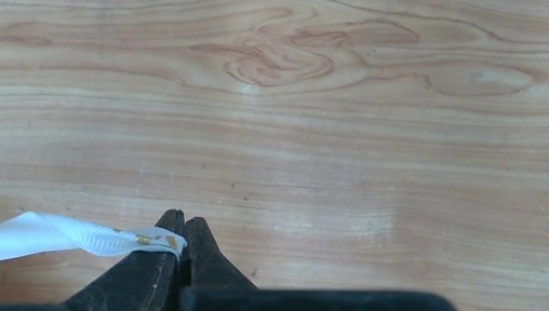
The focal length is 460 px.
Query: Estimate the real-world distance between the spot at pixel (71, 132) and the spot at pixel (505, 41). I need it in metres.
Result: 0.192 metres
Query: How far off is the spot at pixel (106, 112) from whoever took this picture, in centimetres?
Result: 20.0 centimetres
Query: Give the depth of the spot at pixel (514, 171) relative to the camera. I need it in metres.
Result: 0.219 metres
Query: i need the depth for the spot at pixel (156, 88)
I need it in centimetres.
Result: 20.1 centimetres
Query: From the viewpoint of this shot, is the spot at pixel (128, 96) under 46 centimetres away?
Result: yes
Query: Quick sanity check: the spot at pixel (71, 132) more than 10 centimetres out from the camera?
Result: yes
